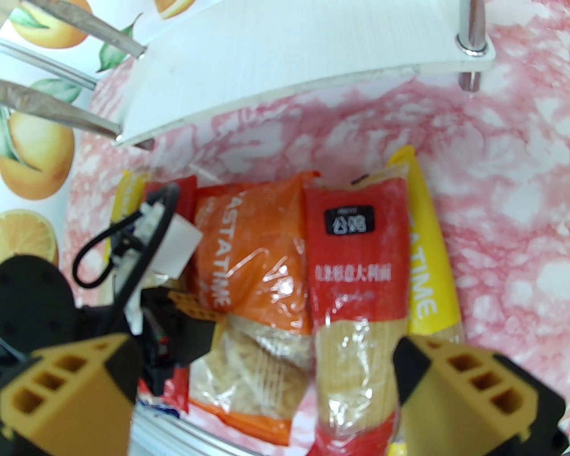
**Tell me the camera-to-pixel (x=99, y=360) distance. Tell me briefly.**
Looking through the camera, pixel (x=99, y=360) is about 0.068 metres away.

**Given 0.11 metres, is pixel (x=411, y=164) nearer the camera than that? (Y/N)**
N

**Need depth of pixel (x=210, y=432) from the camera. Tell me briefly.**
In this image, the depth of pixel (x=210, y=432) is roughly 0.307 metres.

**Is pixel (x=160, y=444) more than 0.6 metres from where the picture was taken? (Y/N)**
N

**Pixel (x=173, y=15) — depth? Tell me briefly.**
The estimated depth of pixel (x=173, y=15) from the camera is 0.504 metres.

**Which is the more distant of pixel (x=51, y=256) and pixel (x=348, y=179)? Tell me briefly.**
Measured from the camera, the farther of pixel (x=51, y=256) and pixel (x=348, y=179) is pixel (x=51, y=256).

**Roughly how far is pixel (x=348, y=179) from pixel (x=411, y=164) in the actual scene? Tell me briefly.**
Taking depth into account, pixel (x=348, y=179) and pixel (x=411, y=164) are 0.068 metres apart.

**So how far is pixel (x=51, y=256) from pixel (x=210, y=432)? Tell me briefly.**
Going straight from pixel (x=51, y=256) to pixel (x=210, y=432) covers 0.670 metres.

